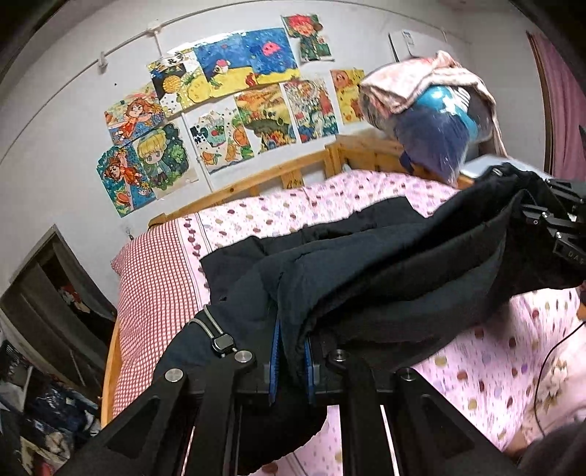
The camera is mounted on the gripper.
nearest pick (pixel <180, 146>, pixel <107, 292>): pixel <180, 146>
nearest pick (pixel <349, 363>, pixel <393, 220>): pixel <349, 363>
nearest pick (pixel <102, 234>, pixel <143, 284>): pixel <143, 284>
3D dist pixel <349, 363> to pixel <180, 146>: 119.1 cm
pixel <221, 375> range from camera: 6.5 cm
